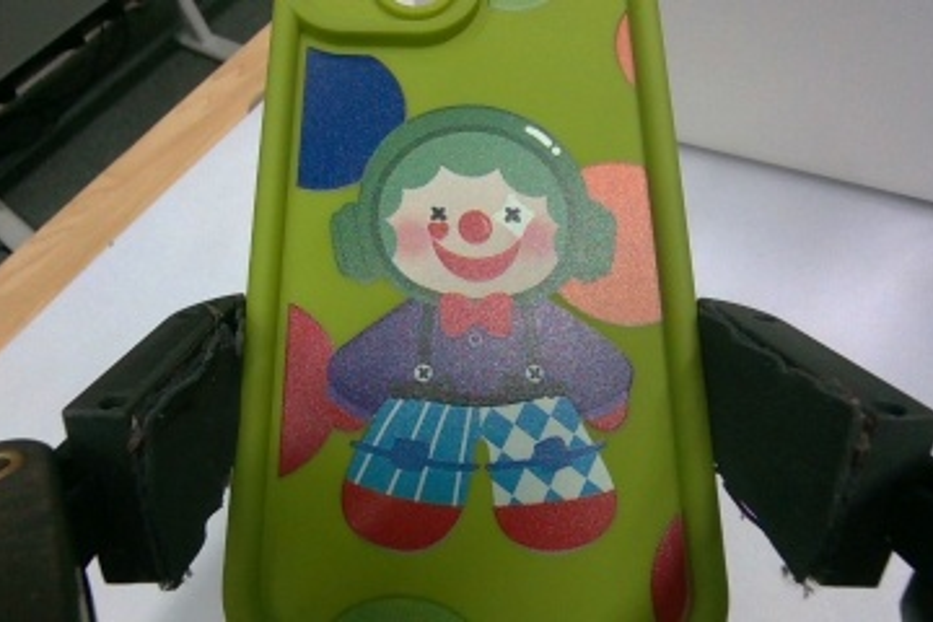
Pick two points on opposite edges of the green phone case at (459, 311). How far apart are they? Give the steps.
True size ≈ 6.9 cm
Endpoints: (250, 311), (693, 311)
Size in pixels = 693 - 250 = 443 px
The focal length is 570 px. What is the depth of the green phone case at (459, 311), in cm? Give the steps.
Depth = focal length × true size / size in pixels = 570 × 6.9 / 443 = 8.9 cm
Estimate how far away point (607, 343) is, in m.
0.086
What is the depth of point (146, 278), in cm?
30.5
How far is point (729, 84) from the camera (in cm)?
22.4
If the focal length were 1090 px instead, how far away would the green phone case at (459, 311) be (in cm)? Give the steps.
Depth = focal length × true size / size in pixels = 1090 × 6.9 / 443 = 17.0 cm
